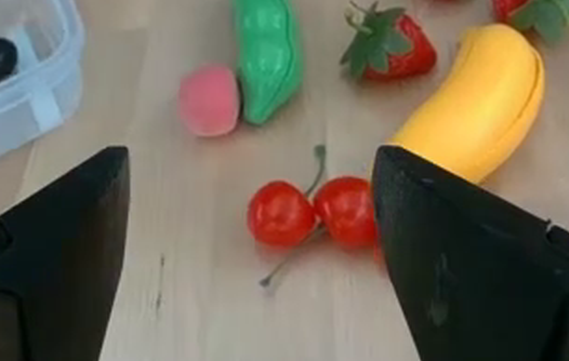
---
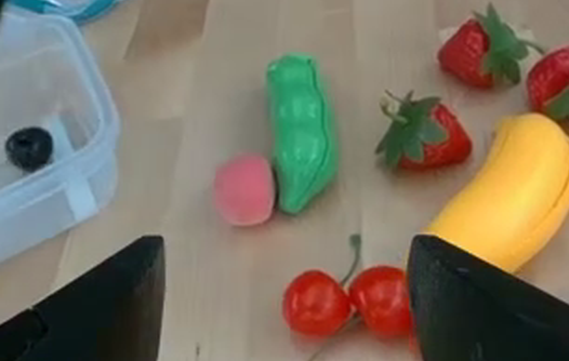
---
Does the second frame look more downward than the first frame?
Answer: no
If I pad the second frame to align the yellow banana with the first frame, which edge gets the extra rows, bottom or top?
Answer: bottom
